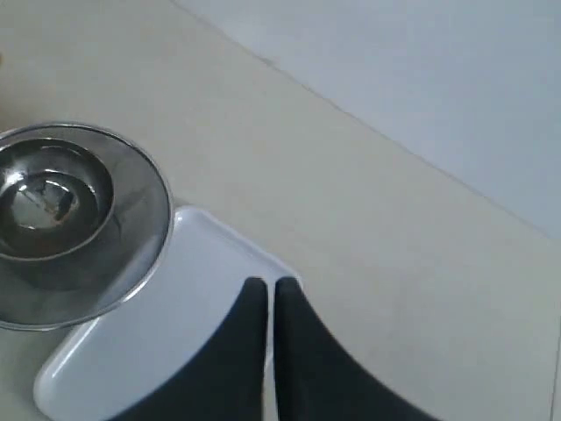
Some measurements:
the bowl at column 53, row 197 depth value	0.456 m
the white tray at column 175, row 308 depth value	0.484 m
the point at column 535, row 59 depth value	0.502 m
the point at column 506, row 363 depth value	0.589 m
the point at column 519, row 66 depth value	0.516 m
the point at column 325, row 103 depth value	0.694 m
